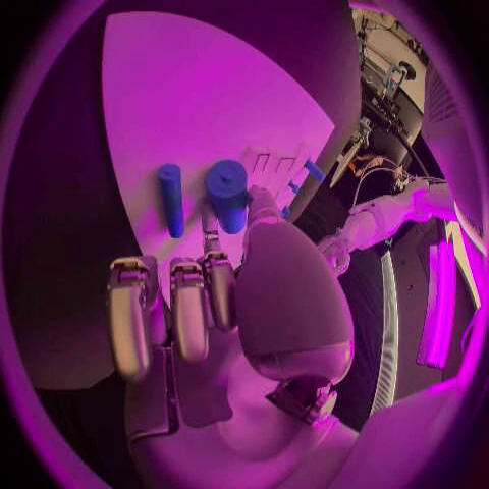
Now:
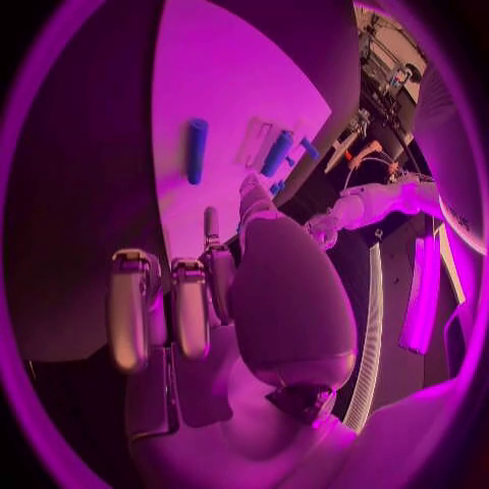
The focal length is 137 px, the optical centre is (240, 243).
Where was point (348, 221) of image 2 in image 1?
[361, 240]
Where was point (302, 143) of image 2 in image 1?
[305, 165]
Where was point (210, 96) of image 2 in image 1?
[183, 131]
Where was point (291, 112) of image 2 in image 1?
[291, 134]
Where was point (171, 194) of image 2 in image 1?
[155, 246]
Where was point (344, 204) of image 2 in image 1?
[355, 222]
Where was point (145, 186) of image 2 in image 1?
[124, 243]
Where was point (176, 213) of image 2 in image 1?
[166, 263]
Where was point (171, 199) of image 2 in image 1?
[157, 251]
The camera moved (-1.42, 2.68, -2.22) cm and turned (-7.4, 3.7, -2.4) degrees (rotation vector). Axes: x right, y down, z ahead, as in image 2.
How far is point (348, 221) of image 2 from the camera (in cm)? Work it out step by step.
Same point in image 1: (361, 240)
Lens distortion: too large to triangulate
Depth ≈ 35.5 cm
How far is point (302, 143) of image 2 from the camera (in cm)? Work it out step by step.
Same point in image 1: (305, 165)
Lens distortion: too large to triangulate
Depth ≈ 24.4 cm
